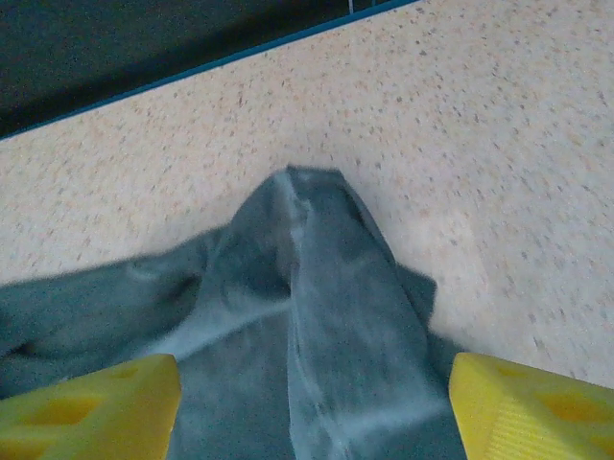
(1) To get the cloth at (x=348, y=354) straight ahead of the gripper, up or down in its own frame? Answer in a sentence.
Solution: To aim directly at the cloth at (x=348, y=354), the end effector must shift, in its own frame, down.
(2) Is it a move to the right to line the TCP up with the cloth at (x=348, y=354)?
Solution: Yep
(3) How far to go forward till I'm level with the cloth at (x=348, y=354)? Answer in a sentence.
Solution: Only counting the approach direction, the cloth at (x=348, y=354) is forward of the fingertip plane by 9.6 centimetres.
